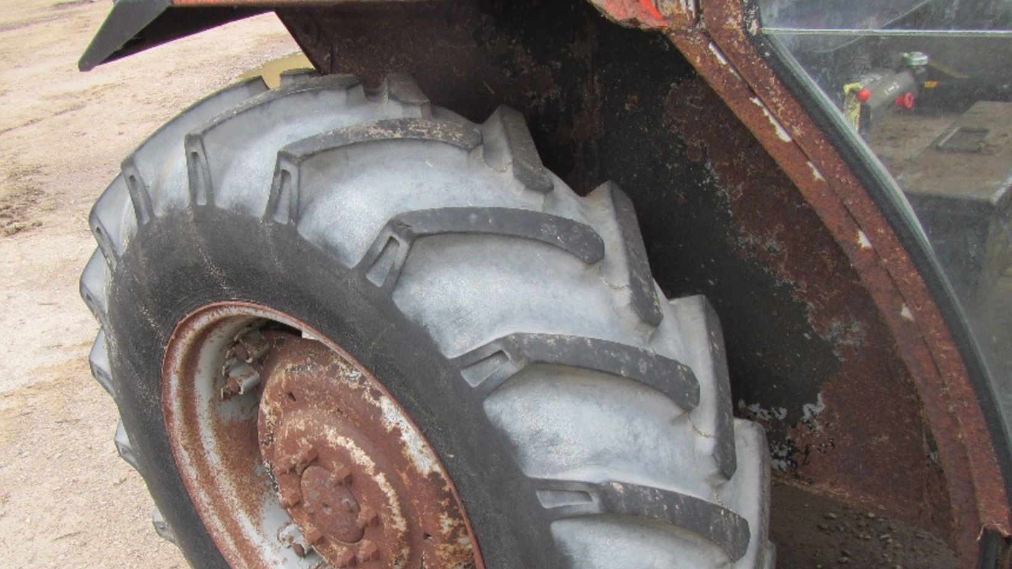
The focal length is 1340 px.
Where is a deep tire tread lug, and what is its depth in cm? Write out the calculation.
Position in the image: (473, 224)
Opposite edges: (367, 250), (598, 233)
Size in the image = sqrt((598 - 367)**2 + (250 - 233)**2) = 232 px
Physical size ~ 25.2 cm
Depth = focal length * physical size / size in the image = 1340 * 25.2 / 232 = 145.6 cm
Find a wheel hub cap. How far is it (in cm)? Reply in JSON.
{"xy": [360, 478], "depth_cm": 179.0}
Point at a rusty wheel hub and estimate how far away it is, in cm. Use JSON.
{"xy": [328, 507], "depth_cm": 184.2}
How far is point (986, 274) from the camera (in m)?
1.39
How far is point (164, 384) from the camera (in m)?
1.92
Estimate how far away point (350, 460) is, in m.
1.79
